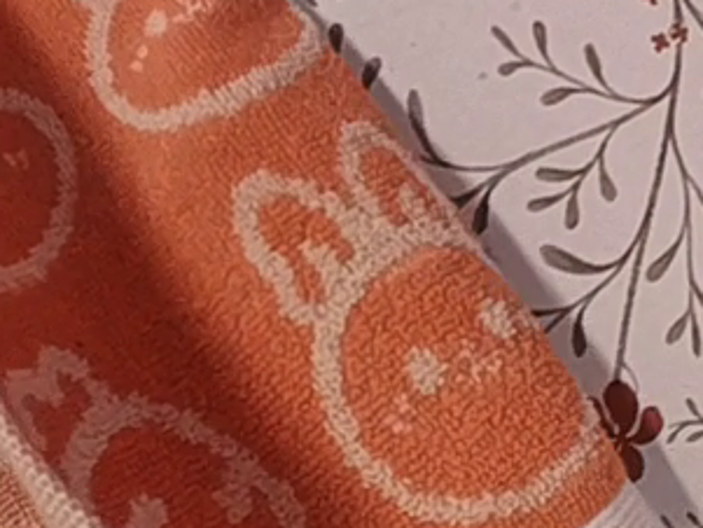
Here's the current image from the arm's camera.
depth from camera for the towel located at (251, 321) It's 5.2 in away.
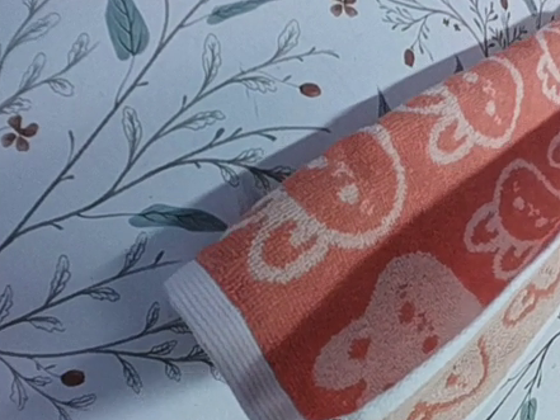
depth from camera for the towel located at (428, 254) It's 6.1 in away.
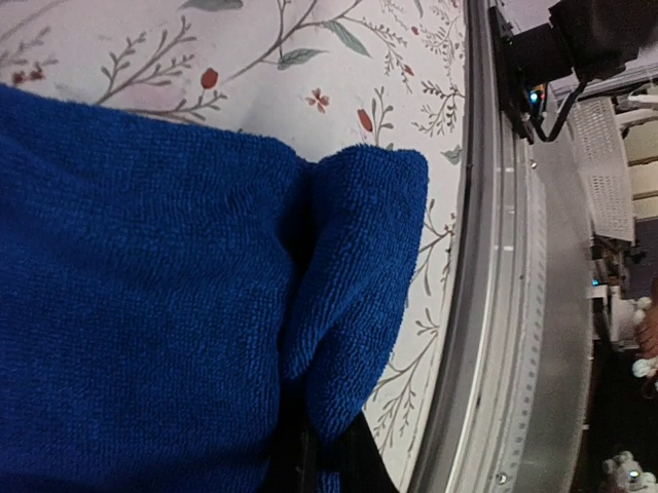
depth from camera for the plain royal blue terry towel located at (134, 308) It's 2.6 in away.
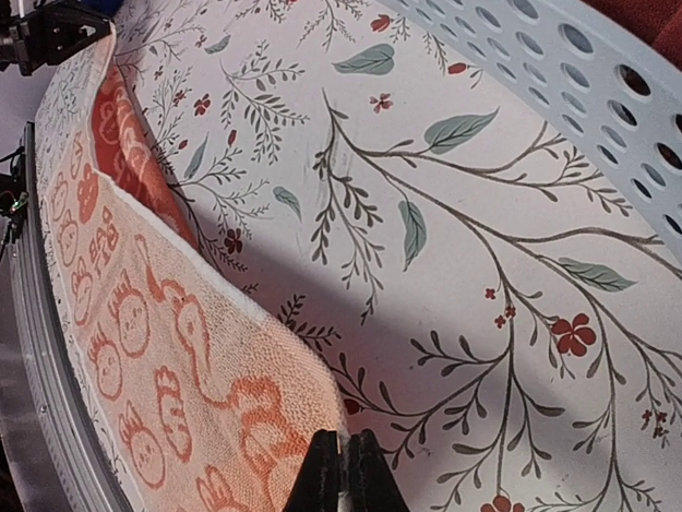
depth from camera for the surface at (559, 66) It's 2.9 in away.
